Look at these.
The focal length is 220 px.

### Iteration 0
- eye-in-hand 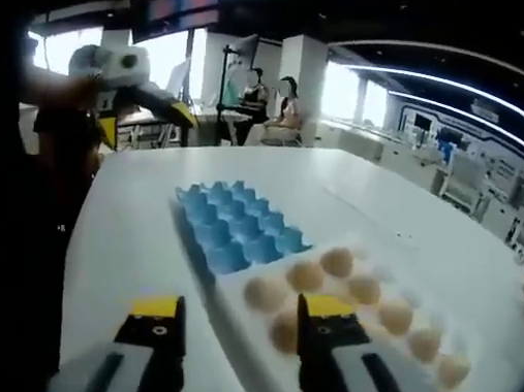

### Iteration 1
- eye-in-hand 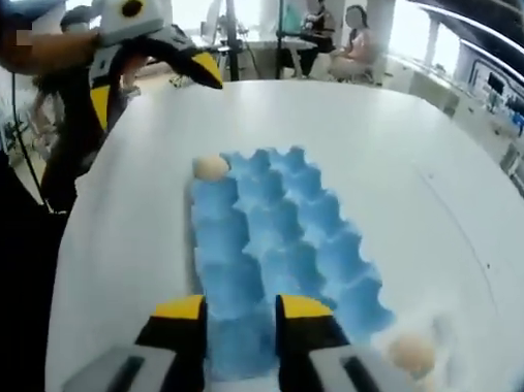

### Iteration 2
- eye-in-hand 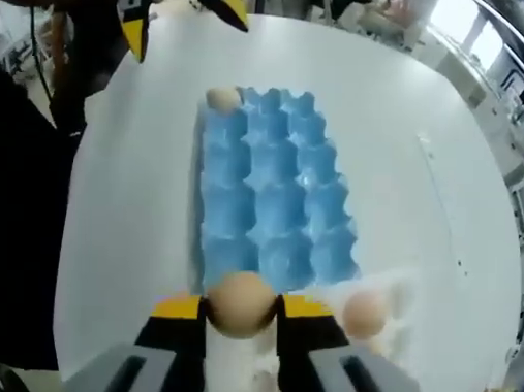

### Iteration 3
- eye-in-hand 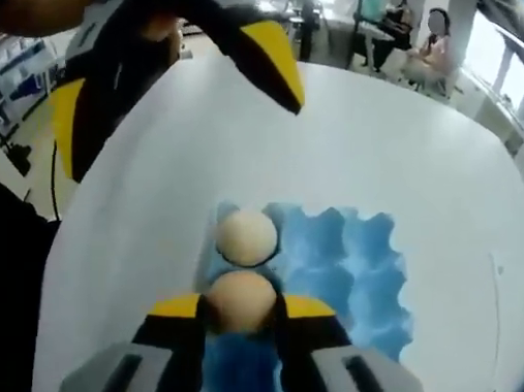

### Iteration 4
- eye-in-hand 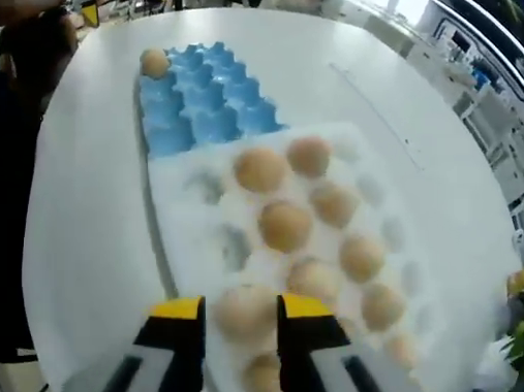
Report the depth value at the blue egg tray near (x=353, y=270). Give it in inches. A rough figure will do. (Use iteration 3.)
5 in
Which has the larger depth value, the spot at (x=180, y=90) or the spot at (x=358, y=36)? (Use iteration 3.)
The spot at (x=358, y=36)
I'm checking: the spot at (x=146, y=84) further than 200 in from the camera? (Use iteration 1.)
No
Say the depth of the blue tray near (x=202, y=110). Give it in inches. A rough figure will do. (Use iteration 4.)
9 in
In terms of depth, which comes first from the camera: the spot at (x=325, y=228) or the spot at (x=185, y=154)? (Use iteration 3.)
The spot at (x=325, y=228)
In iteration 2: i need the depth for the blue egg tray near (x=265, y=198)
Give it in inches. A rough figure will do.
8 in
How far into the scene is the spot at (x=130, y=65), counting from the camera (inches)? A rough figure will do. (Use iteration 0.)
9 in
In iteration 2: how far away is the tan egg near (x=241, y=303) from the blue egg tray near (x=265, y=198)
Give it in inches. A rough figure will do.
4 in
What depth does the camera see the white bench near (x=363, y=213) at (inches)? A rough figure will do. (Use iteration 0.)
18 in
